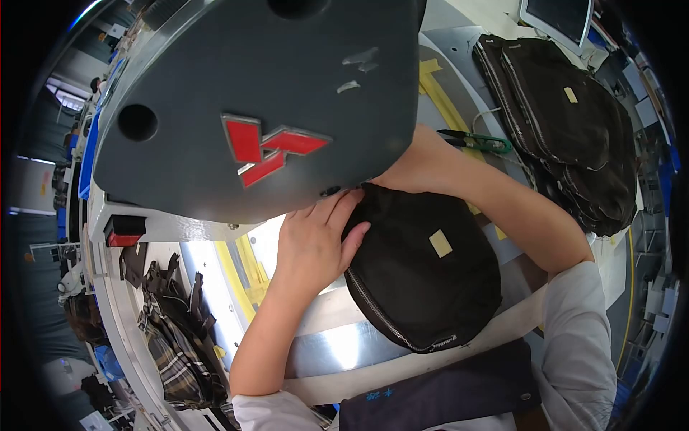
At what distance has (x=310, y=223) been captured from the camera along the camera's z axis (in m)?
0.223

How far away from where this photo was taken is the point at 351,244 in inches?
9.42

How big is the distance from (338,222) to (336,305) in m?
0.118

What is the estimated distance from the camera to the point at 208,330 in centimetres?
31.3

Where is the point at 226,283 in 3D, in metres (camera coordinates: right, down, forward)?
(-0.195, 0.097, 0.305)

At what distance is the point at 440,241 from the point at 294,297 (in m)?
0.178

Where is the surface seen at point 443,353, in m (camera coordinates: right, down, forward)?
(0.133, 0.184, 0.250)

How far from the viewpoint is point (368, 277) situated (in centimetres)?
25.9

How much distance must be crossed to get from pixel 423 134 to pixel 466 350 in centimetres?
28.8

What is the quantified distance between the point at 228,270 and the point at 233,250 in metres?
0.035

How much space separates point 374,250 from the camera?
25.9 cm

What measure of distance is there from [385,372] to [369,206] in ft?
0.776

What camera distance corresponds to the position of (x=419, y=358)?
0.254 meters

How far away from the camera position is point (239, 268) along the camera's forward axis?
29.9 cm

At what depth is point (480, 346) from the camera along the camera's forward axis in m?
0.242

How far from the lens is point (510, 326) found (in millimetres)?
233

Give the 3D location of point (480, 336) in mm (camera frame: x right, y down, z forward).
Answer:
(187, 161, 242)
